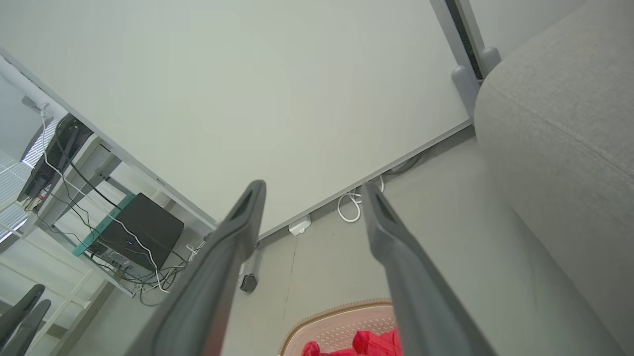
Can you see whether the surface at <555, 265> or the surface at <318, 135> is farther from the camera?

surface at <318, 135>

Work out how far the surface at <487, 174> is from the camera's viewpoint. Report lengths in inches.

25.0

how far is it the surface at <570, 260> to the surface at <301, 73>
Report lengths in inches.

24.7

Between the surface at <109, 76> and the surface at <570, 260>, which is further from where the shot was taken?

surface at <109, 76>

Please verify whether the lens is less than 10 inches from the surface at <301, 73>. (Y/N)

N

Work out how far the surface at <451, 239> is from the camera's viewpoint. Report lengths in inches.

22.9

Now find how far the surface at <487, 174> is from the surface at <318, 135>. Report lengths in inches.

18.9

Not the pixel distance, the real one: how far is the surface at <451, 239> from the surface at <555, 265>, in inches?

7.7

